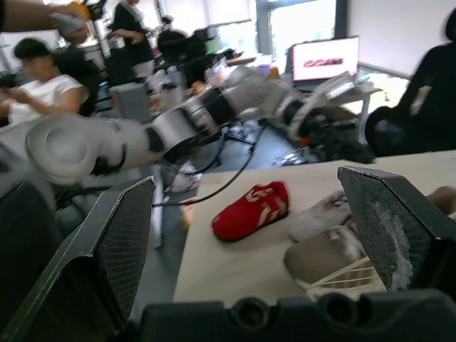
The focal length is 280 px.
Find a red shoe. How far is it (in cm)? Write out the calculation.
Pixel: (265, 204)
Endpoints: (243, 196), (259, 229)
Size in pixels = sqrt((259 - 243)**2 + (229 - 196)**2) = 37 px
True size ~ 6.8 cm
Distance = focal length * true size / size in pixels = 280 * 6.8 / 37 = 51.5 cm
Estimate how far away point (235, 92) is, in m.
0.43
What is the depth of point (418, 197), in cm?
6.8
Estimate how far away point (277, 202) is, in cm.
50.8
